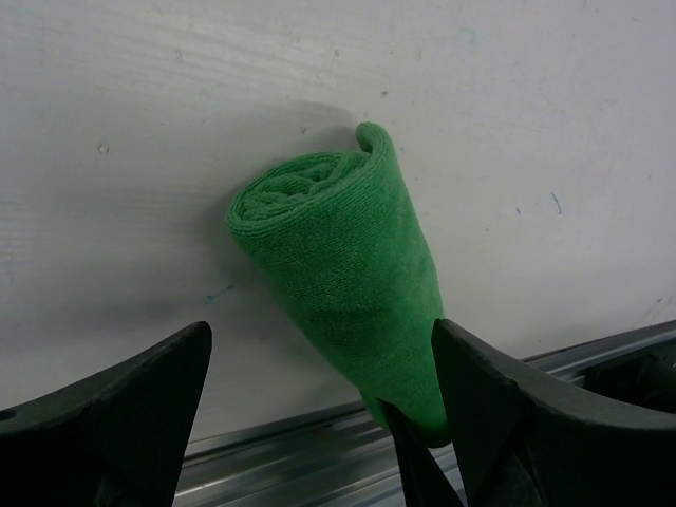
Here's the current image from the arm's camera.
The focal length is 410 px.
Which would the camera see as farther away: pixel 413,86 or pixel 351,377? Reply in plain English.
Pixel 413,86 is farther.
Is it pixel 475,426 or pixel 187,243 that's closer to the camera? Reply in plain English.
That's pixel 475,426.
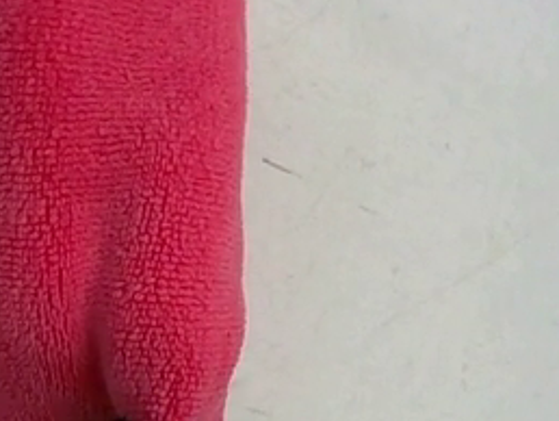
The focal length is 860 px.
Which would the camera see as farther away: pixel 118,393 or pixel 423,411? Reply in plain English.
Pixel 423,411 is farther.
Is it pixel 126,222 or pixel 488,57 that's closer to the camera? Reply in plain English.
That's pixel 126,222.
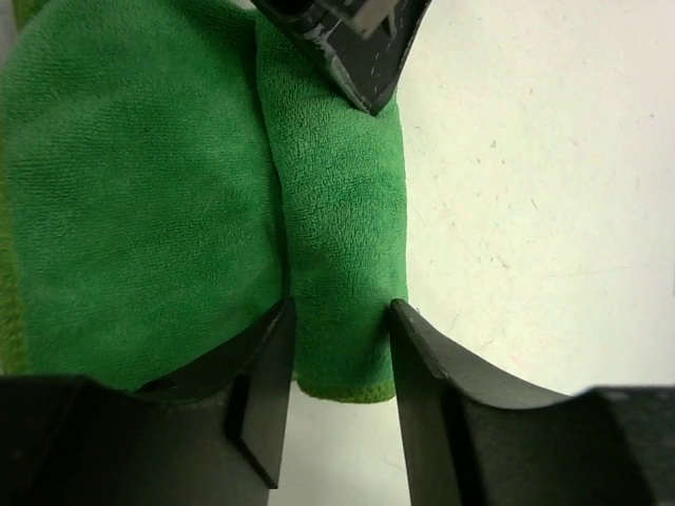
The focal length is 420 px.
Which would the camera see as farther away: pixel 651,446 or pixel 16,341? Reply in plain English.
Pixel 16,341 is farther.
Is it pixel 367,295 or pixel 522,32 that's closer to the camera? Reply in plain English.
That's pixel 367,295.
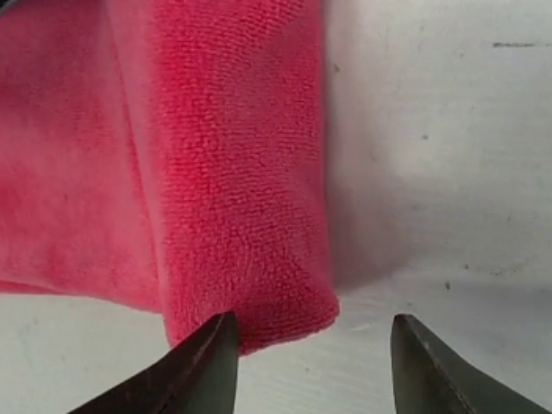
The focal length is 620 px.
Which would the camera see as farther away: pixel 69,304 or pixel 485,200? Reply in plain English.
Pixel 69,304 is farther.
Is it pixel 549,353 or pixel 24,70 that's closer to the camera? Reply in plain English.
That's pixel 549,353.
